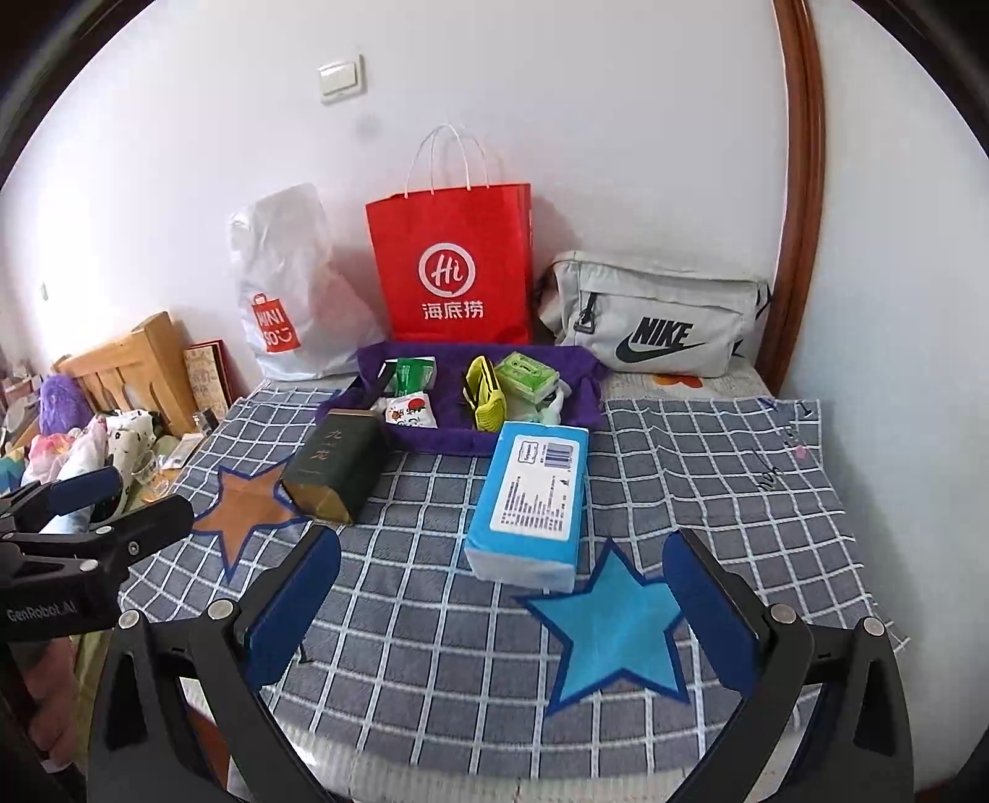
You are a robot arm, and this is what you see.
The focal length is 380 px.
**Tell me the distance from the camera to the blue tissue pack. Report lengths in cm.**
29.4 centimeters

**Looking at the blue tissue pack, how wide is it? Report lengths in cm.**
9.0 centimeters

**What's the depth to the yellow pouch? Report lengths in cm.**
41.8 centimeters

